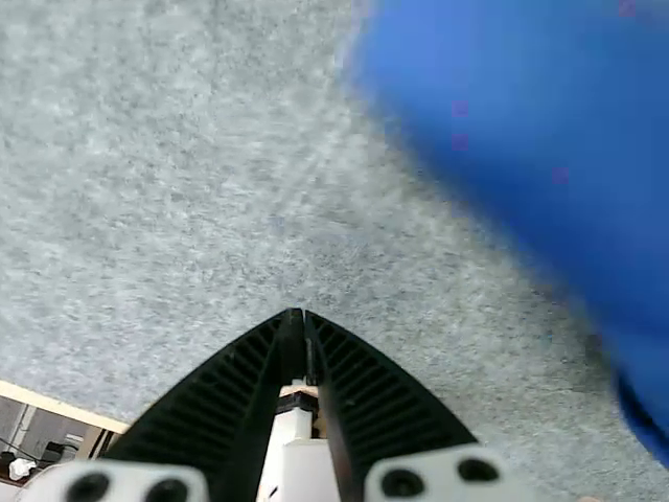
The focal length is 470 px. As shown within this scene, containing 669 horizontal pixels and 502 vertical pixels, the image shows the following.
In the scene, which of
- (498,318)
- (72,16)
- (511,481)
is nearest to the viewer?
(511,481)

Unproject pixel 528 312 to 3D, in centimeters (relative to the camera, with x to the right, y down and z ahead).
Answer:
(9.9, 3.2, 22.7)

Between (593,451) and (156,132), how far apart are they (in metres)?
0.311

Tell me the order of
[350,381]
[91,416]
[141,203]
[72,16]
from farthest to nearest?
[91,416], [141,203], [72,16], [350,381]

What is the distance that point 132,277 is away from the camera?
21.2 centimetres

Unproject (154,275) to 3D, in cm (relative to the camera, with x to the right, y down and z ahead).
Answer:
(-7.4, 1.3, 21.2)

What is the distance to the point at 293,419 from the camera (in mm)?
257

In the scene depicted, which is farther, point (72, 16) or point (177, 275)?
point (177, 275)

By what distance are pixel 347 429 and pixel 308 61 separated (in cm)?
11.9

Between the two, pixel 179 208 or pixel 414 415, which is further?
pixel 179 208

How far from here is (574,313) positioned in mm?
228

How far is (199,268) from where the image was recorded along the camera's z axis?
0.687 ft

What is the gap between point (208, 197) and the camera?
7.42 inches

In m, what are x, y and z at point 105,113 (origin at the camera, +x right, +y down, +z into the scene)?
(-0.076, -0.047, 0.169)

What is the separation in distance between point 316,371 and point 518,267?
13.2cm

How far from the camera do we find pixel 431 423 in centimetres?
8.8

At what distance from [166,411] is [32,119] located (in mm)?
132

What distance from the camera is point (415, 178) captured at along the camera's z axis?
0.185 m

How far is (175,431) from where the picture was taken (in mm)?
86

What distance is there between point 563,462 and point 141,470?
0.311m

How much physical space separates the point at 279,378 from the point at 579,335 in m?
0.183

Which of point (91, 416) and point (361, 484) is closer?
point (361, 484)

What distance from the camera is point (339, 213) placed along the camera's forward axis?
7.62 inches
